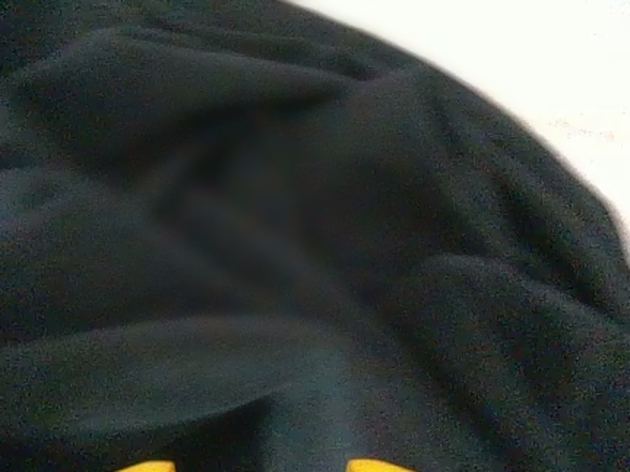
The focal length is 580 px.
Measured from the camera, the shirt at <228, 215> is 17.5 cm away.
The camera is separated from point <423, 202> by 18.8 cm.
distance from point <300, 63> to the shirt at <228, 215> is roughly 7.6 cm
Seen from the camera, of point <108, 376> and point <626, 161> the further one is point <626, 161>.
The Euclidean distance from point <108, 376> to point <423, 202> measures 11.0 cm.
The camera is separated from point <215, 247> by 16.8 cm.
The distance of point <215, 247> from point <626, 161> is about 17.4 cm.
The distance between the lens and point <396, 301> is 17.2 cm.
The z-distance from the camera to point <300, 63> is 22.0 cm.
